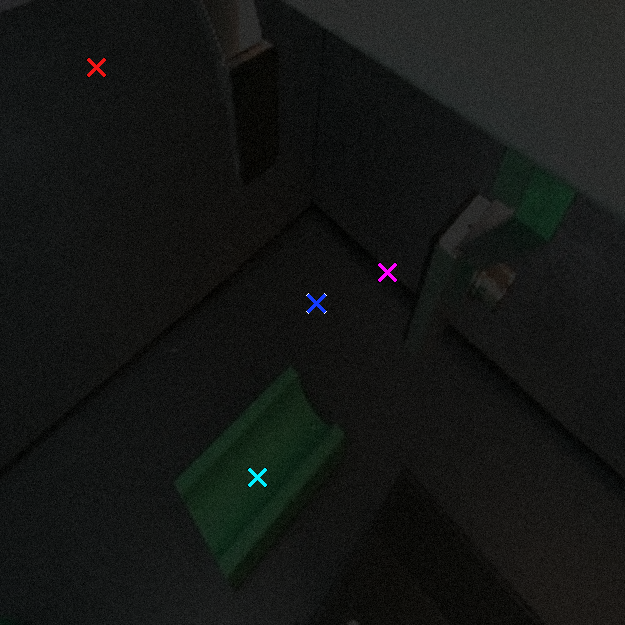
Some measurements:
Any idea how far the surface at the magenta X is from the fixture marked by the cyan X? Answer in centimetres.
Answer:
19.7
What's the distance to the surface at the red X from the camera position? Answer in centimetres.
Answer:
29.9
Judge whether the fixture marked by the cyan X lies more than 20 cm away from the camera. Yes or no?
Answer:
yes
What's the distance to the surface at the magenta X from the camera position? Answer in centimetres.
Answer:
37.7
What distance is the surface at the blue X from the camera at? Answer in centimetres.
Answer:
35.8
